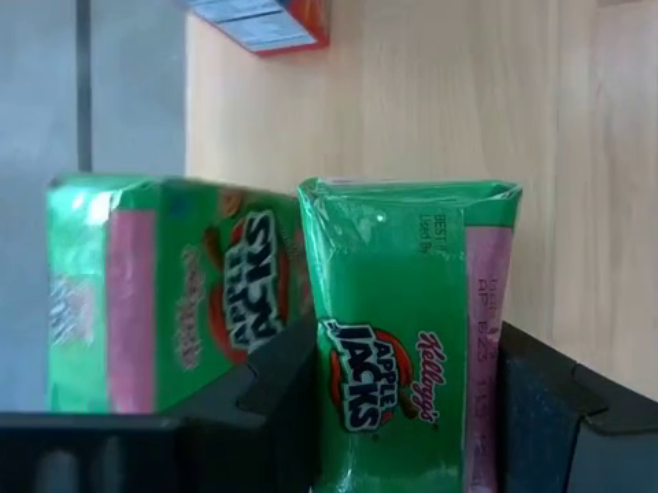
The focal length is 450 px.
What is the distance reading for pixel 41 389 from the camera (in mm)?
1859

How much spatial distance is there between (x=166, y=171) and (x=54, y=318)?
153.4cm

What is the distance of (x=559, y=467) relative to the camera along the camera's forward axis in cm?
6.0

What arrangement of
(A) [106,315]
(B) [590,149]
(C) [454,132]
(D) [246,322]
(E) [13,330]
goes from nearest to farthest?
(A) [106,315] < (D) [246,322] < (C) [454,132] < (B) [590,149] < (E) [13,330]

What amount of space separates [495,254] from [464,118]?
0.139 m

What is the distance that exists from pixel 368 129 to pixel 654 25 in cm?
23.5

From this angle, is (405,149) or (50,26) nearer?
(405,149)

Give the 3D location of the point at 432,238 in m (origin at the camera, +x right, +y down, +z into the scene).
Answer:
(0.018, -0.001, 0.078)

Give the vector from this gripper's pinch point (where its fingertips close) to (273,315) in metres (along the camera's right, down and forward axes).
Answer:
(-0.039, 0.006, 0.060)

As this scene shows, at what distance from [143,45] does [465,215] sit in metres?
1.781

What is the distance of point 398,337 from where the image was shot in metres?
0.079

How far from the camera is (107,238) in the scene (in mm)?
116

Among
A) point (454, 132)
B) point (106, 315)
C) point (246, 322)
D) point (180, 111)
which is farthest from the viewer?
point (180, 111)

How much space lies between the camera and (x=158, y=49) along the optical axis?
1553mm

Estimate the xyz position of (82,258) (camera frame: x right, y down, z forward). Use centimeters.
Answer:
(-6.4, 0.3, 11.9)

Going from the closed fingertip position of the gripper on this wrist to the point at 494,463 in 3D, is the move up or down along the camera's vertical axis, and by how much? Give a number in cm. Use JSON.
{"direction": "down", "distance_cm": 2.1}

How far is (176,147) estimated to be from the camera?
5.043 feet

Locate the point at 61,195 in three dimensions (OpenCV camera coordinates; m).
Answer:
(-0.071, -0.014, 0.123)

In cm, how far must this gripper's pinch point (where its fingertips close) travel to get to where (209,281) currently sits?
6.2

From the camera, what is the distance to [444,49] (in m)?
0.201

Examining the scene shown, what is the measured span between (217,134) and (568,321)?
27.2 centimetres

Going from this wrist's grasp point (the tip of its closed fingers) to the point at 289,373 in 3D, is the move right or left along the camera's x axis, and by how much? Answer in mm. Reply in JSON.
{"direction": "left", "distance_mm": 24}

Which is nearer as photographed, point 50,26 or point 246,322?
point 246,322

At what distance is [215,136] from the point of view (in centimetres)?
25.2

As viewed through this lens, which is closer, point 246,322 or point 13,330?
point 246,322

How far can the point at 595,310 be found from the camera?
0.306 metres
